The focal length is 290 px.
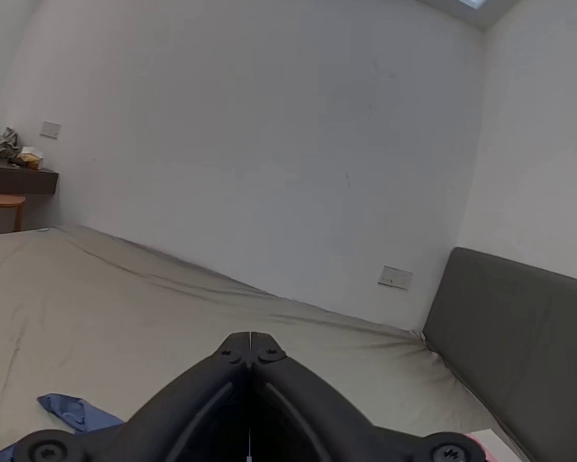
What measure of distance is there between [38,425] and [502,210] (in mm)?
1660

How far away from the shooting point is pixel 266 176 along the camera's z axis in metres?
1.40

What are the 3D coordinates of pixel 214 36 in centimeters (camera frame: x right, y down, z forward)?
(-37.7, -105.5, 131.5)

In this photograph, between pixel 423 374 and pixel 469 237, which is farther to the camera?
pixel 469 237

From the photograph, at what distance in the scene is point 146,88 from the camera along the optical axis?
1340 mm

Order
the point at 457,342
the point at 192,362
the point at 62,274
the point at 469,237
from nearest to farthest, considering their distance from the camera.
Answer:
the point at 192,362
the point at 62,274
the point at 457,342
the point at 469,237

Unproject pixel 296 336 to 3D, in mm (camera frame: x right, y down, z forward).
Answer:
(36, 392, 1048)

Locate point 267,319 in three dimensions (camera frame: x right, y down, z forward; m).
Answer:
(-0.079, 0.349, 1.113)

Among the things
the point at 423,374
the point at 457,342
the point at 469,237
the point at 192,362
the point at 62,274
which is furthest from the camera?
the point at 469,237

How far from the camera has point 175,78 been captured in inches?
52.65

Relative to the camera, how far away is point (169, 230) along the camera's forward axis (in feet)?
4.65

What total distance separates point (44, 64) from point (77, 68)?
0.37 meters

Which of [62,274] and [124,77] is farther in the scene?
[124,77]

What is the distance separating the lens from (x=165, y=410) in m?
0.06

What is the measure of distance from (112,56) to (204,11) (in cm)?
62.3

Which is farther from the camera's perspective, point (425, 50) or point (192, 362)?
point (425, 50)

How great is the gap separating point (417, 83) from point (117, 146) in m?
1.68

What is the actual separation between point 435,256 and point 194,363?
50.54 inches

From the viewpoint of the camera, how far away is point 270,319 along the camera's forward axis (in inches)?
44.65

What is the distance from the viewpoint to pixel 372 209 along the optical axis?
1416 mm

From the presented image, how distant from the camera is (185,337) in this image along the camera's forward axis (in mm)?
793

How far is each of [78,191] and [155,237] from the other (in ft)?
1.94

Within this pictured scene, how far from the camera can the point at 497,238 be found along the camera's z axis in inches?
43.71
